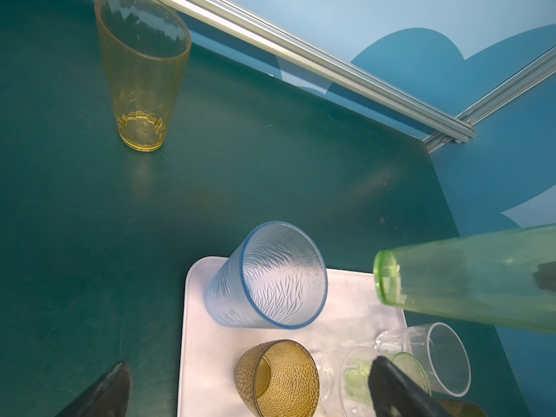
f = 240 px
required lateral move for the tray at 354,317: right
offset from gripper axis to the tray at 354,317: right 6.8 inches, down 7.8 inches
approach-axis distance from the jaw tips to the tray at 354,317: 8.7 inches
